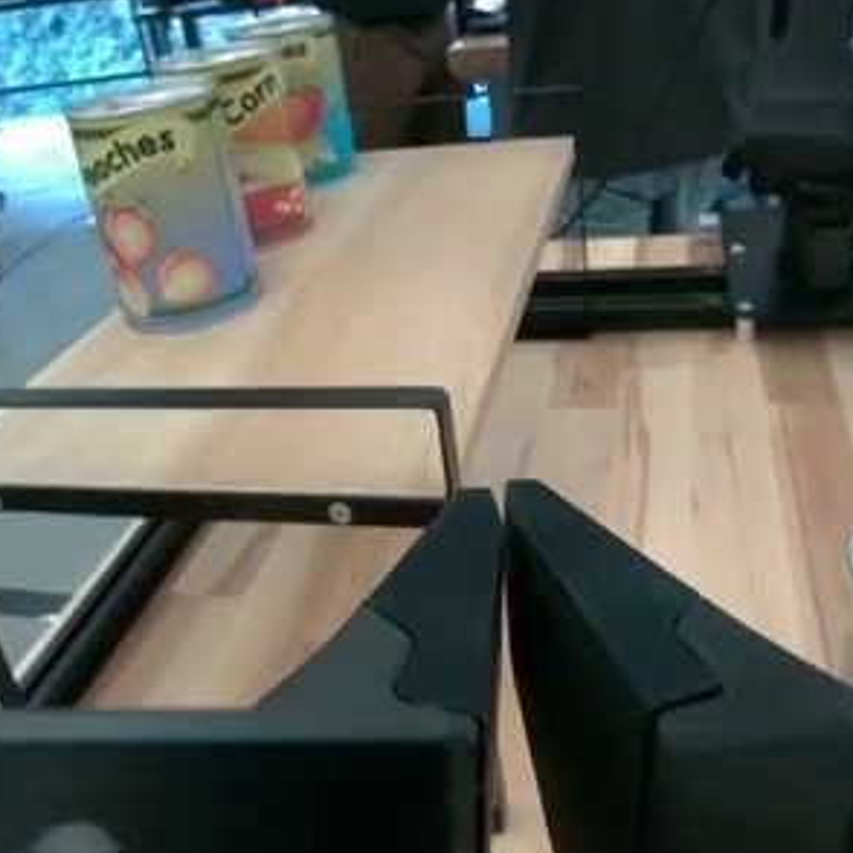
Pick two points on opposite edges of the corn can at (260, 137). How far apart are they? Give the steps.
Real size ≈ 10.2 cm
Endpoints: (209, 48), (310, 224)
Size in the image = √((310 − 209)² + (224 − 48)²) = 203 px
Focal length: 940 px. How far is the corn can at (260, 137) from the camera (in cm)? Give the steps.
Depth = focal length × real size / size in the image = 940 × 10.2 / 203 = 47.2 cm
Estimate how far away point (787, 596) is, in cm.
42.9
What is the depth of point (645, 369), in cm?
63.0
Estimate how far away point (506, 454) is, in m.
0.56
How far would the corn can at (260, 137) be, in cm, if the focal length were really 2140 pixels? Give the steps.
Depth = focal length × real size / size in the image = 2140 × 10.2 / 203 = 107.5 cm
